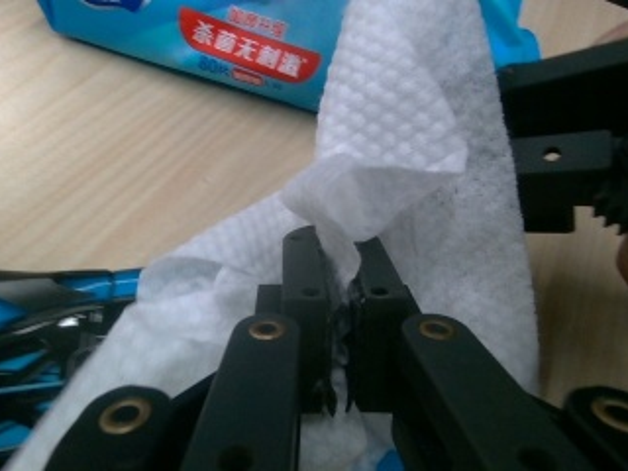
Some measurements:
- What distance separates the spot at <175, 358> from the camera in millimetres? No need to be exact. Just the number.
= 85
- Roughly how far is the wipes pack at <263, 46> from the wet wipe at <401, 118> in the actual scene in millimetres? No need to be exact. Just the number.
= 93
- Give me the range from the camera to the wipes pack at <263, 46>. Answer in millimetres. No need to be exact. Just the number.
= 165
